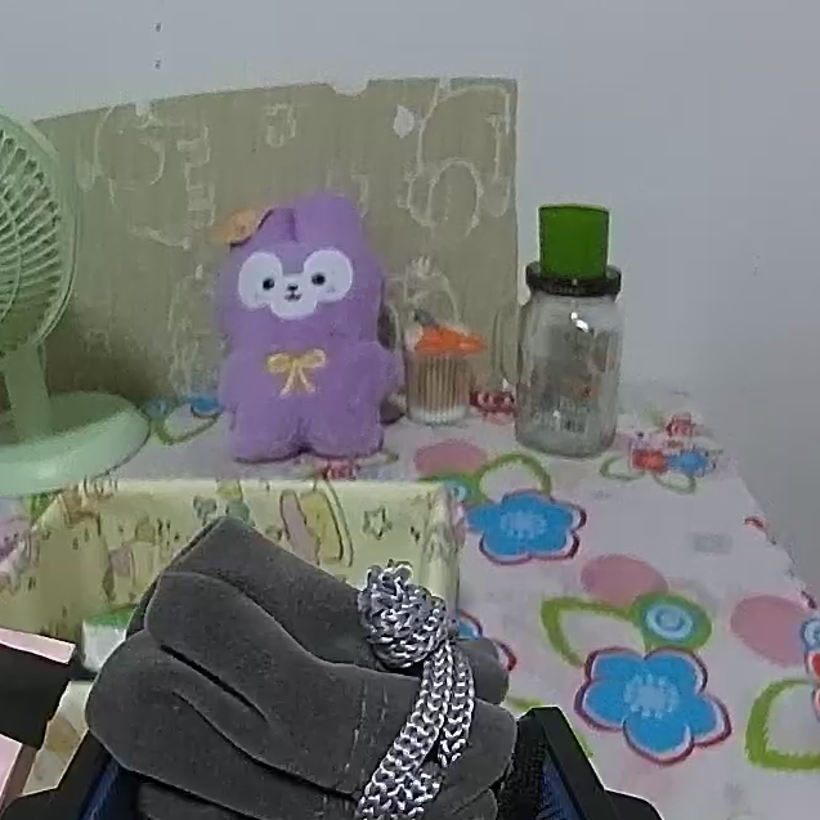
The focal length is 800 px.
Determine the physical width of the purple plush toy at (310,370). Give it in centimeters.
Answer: about 12.3 centimeters
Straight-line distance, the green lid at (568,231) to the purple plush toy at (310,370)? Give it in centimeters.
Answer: about 21.5 centimeters
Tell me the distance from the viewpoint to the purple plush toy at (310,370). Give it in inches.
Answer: about 23.0 inches
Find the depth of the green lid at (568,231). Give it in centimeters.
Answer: about 50.9 centimeters
